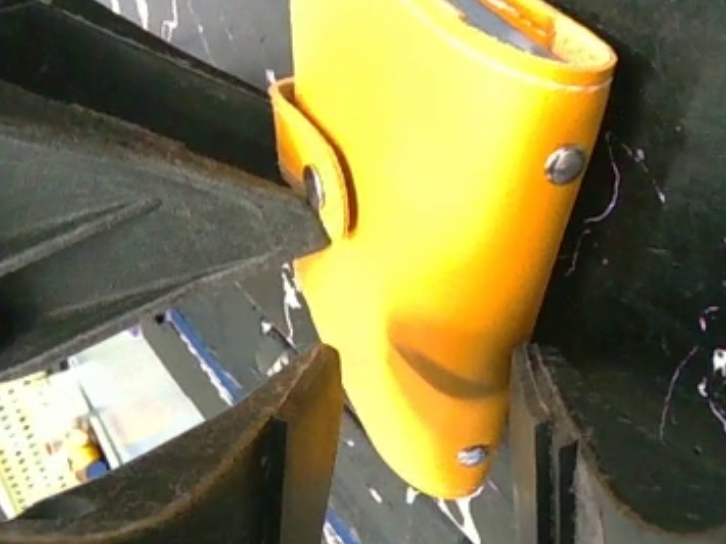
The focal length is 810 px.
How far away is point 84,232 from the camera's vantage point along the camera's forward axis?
16.5 centimetres

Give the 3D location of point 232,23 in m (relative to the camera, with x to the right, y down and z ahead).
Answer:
(-0.036, -0.070, 0.231)

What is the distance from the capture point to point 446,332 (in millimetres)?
147

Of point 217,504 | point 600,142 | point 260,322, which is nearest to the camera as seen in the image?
point 217,504

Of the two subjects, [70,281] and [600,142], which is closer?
[600,142]

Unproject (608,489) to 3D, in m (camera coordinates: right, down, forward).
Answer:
(0.023, 0.021, 0.075)

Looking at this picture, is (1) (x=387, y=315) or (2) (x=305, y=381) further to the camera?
(1) (x=387, y=315)

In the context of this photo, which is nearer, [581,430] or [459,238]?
[581,430]

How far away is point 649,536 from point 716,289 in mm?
73

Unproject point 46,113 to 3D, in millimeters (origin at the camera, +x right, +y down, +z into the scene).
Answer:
(-57, -29, 155)

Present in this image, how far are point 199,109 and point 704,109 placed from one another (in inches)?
4.73

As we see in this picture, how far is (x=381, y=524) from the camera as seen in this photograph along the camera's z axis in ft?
0.903

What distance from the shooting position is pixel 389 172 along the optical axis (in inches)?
5.61

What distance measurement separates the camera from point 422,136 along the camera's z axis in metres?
0.129

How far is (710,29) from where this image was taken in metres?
0.101

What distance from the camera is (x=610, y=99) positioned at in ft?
0.394

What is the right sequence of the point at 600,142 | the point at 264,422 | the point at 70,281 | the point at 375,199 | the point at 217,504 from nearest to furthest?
the point at 217,504 < the point at 264,422 < the point at 600,142 < the point at 375,199 < the point at 70,281

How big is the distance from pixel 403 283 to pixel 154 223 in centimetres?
5.5

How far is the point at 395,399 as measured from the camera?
0.558 ft

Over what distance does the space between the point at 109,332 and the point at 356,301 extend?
5.3cm

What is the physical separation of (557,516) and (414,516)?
0.534ft

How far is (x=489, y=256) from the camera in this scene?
13.0 cm

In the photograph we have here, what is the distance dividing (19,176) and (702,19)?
0.126 metres
